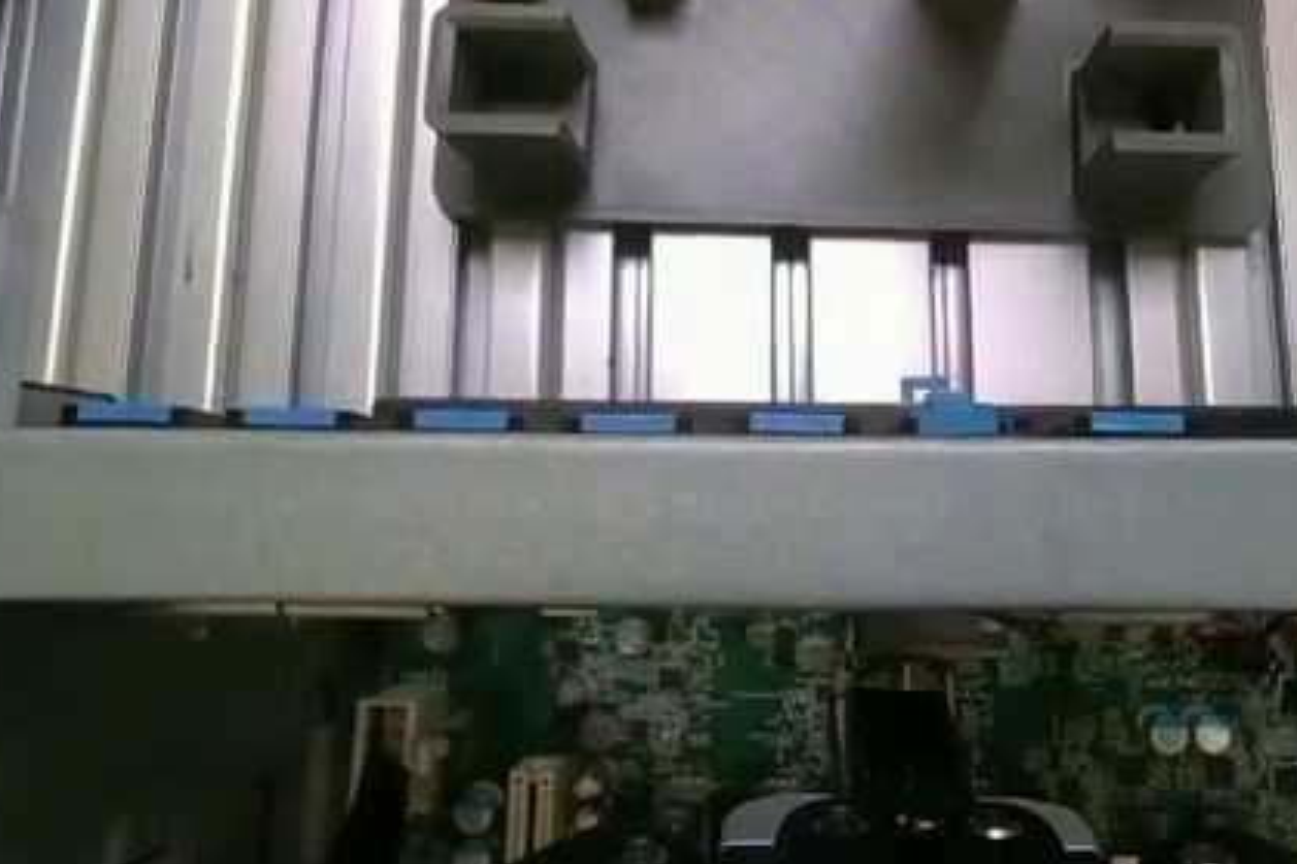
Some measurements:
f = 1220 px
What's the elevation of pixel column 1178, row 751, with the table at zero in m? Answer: It's 0.021m up.
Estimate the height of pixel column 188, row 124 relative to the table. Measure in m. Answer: Its height is 0.000m.
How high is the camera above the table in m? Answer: The camera is at 0.296m.
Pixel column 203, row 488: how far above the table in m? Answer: Its height is 0.172m.
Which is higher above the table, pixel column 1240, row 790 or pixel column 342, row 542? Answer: It's pixel column 342, row 542.
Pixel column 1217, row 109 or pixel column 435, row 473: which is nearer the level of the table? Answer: It's pixel column 1217, row 109.
